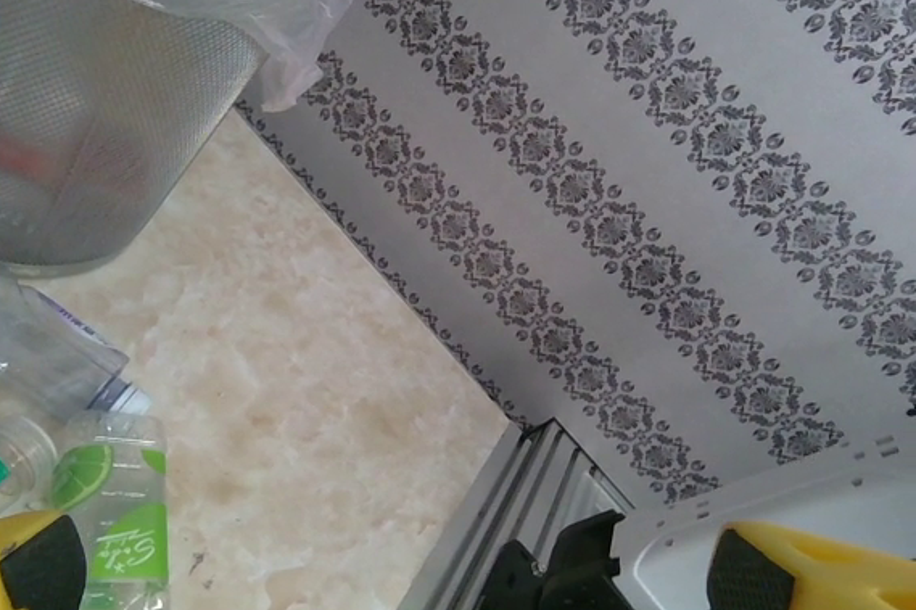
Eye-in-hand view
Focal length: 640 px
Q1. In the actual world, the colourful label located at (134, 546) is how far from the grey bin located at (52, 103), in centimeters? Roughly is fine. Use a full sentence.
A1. From the colourful label located at (134, 546) to the grey bin located at (52, 103) it is 23 centimeters.

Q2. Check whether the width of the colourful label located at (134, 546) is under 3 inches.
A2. yes

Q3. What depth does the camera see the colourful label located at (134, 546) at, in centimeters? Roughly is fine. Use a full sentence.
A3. The camera sees the colourful label located at (134, 546) at a depth of 32 centimeters.

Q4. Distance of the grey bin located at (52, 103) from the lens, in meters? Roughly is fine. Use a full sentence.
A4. Looking through the camera, the grey bin located at (52, 103) is about 0.33 meters away.

